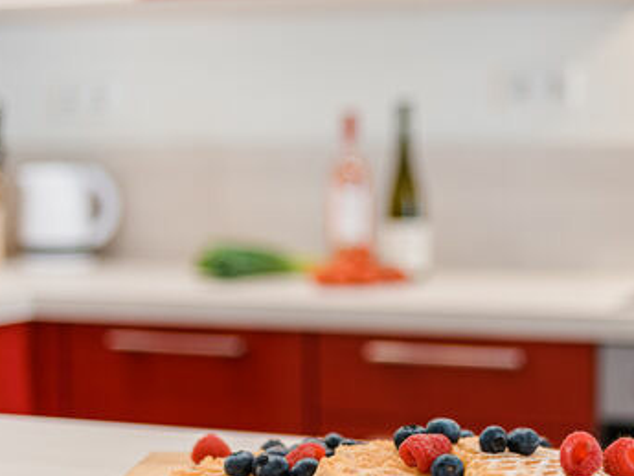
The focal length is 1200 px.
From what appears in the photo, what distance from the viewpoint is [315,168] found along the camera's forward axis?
296 cm

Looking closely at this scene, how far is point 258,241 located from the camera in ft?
9.91

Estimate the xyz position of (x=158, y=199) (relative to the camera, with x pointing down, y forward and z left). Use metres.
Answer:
(-0.10, 3.12, 0.40)

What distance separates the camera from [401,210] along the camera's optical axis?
2.77m

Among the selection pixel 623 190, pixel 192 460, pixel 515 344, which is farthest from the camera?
pixel 623 190

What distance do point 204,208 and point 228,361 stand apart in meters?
0.79

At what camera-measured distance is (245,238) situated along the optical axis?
303 centimetres

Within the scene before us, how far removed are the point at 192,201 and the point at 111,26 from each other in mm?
500

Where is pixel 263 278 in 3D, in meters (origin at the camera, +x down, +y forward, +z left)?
(0.09, 2.64, 0.12)

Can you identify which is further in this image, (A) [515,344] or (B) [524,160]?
(B) [524,160]

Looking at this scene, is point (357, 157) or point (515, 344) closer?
point (515, 344)

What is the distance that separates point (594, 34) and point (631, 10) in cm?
10

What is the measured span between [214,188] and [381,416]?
1.01 m

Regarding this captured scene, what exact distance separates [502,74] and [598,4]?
269 mm

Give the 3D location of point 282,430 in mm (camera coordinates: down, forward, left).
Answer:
(375, 2340, 67)

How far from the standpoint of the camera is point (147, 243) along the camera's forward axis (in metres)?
3.13

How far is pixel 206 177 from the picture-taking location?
10.1 feet

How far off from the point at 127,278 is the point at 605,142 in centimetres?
112

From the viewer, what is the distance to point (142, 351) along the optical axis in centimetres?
242

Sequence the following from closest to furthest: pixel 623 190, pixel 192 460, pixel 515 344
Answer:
pixel 192 460 < pixel 515 344 < pixel 623 190

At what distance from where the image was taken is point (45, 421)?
4.26ft

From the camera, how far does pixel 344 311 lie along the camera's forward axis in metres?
2.24

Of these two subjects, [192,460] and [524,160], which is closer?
[192,460]
